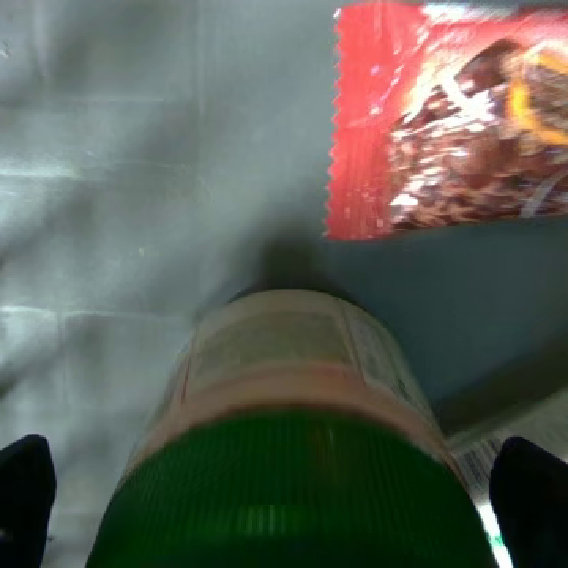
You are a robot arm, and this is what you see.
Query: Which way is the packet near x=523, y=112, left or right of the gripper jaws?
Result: right
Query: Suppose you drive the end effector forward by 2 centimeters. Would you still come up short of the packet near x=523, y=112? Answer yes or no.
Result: Yes.
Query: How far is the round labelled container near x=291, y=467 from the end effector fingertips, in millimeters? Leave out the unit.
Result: 30
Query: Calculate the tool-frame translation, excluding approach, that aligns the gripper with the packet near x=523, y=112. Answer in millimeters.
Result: right 54, then up 58
